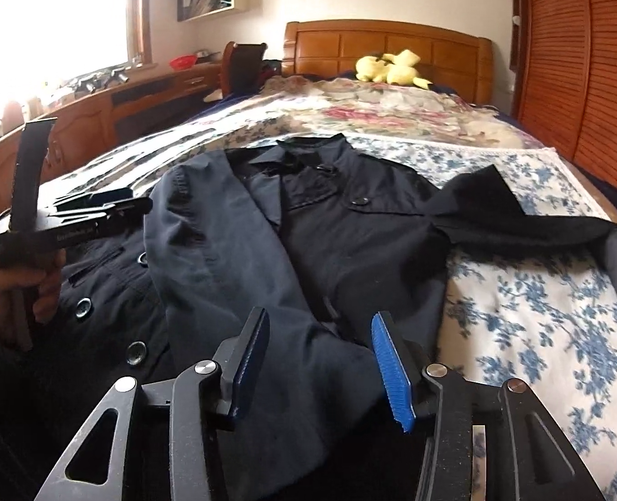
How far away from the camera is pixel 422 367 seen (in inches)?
3.03

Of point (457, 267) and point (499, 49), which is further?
point (499, 49)

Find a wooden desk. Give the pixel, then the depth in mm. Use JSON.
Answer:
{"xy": [101, 110], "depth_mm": 942}

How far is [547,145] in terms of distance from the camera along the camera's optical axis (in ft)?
2.679

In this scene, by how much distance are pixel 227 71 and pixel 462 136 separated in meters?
1.153

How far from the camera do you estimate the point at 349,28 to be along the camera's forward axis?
1434mm

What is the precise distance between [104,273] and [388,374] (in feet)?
0.989

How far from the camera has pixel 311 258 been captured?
0.282 m

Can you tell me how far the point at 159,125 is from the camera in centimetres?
135.8

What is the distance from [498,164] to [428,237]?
436mm

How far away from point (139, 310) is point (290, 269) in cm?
14.4

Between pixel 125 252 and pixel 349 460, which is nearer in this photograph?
pixel 349 460

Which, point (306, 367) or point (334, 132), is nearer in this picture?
point (306, 367)

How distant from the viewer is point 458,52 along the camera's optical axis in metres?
1.278

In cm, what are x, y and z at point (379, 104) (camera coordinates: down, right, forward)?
(-71.4, 34.2, 120.3)

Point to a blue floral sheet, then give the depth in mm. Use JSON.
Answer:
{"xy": [555, 305], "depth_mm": 214}

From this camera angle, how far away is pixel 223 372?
76 mm

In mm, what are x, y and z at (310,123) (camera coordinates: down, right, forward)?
(-403, 4, 824)

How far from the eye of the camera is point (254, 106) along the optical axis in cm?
111.9
